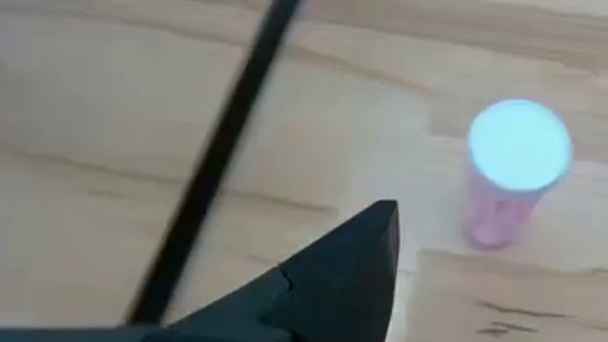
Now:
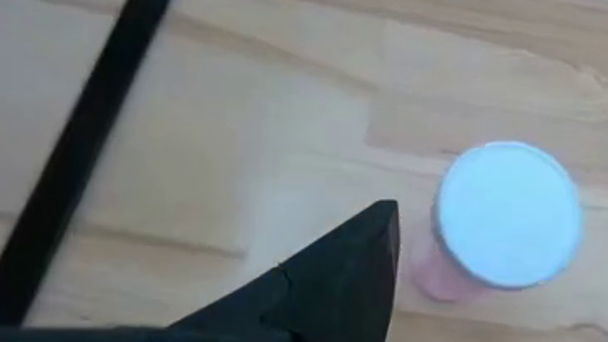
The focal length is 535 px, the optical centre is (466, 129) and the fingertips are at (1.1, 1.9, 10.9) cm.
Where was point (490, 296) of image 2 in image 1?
[527, 244]
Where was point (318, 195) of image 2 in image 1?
[391, 170]
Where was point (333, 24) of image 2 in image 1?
[403, 48]
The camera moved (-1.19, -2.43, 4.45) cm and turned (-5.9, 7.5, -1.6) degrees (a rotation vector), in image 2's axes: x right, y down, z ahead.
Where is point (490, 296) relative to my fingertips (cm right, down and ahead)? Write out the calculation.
Match in image 1: (527, 244)
Lens distortion: small
With the camera's turn undone = (527, 244) rotated by (5.9, -7.5, 1.6) degrees = (454, 187)
Shift in y = 187 − 296 = -109 px
Pixels from centre = 187 − 129 = 58 px
Depth = (focal length × move down − pixels from centre × move ahead) ÷ shift = (535 × (-2.43) − 58 × 4.45) ÷ (-109) = (-1300.05 − 258.1) ÷ (-109) = -1558.15 ÷ (-109) = 14.3 cm
Right of the camera = (x − centre x) × depth ÷ focal length = (490 − 466) × 14.3 ÷ 535 = 0.6 cm
Down from the camera = (y − centre y) × depth ÷ focal length = (296 − 129) × 14.3 ÷ 535 = 4.5 cm
Offset = (right, down, depth) − fingertips = (0.6, 4.5, 14.3) − (1.1, 1.9, 10.9) = (-0.5, 2.6, 3.4) cm
Would closing now pinch that exact spot? no
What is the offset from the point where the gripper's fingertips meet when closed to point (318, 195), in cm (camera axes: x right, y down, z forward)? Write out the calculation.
Match in image 1: (391, 170)
Lens distortion: small
With the camera's turn undone = (391, 170) rotated by (5.9, -7.5, 1.6) degrees = (318, 112)
Shift in y = 112 − 195 = -83 px
Pixels from centre = 112 − 129 = -17 px
Depth = (focal length × move down − pixels from centre × move ahead) ÷ shift = (535 × (-2.43) − (-17) × 4.45) ÷ (-83) = (-1300.05 − (-75.65)) ÷ (-83) = -1224.4 ÷ (-83) = 14.8 cm
Right of the camera = (x − centre x) × depth ÷ focal length = (318 − 466) × 14.8 ÷ 535 = -4.1 cm
Down from the camera = (y − centre y) × depth ÷ focal length = (195 − 129) × 14.8 ÷ 535 = 1.8 cm
Offset = (right, down, depth) − fingertips = (-4.1, 1.8, 14.8) − (1.1, 1.9, 10.9) = (-5.2, -0.1, 3.9) cm
Would closing now pinch that exact spot? no
